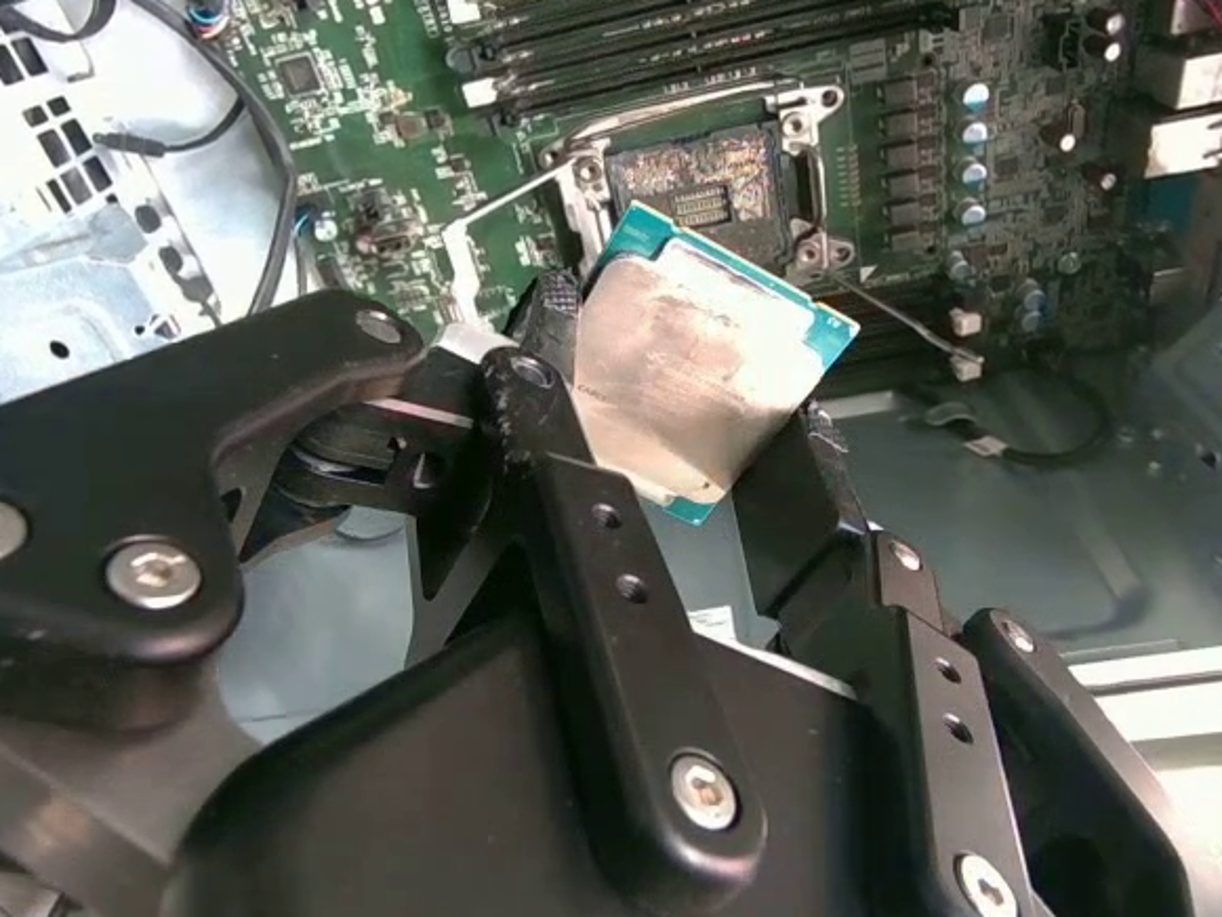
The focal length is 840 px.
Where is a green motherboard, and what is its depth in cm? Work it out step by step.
Pixel: (871, 110)
Edges: (291, 143), (1115, 143)
Size in pixels = 1115 - 291 = 824 px
Real size ~ 27.9 cm
Distance = focal length * real size / size in pixels = 840 * 27.9 / 824 = 28.4 cm
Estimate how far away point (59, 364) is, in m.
0.241
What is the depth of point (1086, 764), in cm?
9.4
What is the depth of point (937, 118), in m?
0.276
